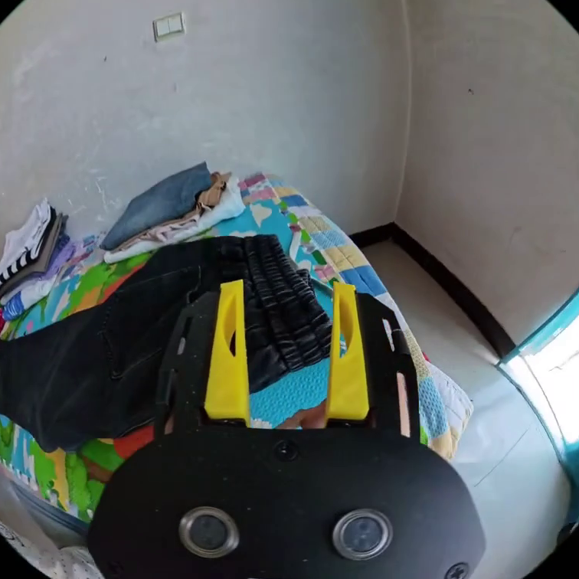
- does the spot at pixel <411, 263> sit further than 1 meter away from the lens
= yes
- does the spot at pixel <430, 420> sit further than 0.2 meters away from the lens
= yes
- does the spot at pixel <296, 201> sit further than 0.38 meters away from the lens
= yes
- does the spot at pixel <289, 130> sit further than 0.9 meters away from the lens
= yes
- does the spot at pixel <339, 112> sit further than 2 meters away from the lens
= no
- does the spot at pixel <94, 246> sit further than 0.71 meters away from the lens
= yes
